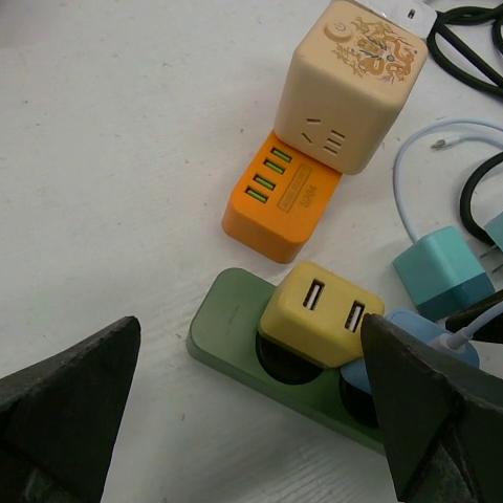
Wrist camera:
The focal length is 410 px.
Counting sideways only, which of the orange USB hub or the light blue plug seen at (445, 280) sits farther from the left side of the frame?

the light blue plug

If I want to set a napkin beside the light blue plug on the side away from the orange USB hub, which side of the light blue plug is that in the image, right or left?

right

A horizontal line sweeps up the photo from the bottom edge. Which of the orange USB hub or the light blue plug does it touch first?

the light blue plug

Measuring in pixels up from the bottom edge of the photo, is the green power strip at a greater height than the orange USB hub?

no

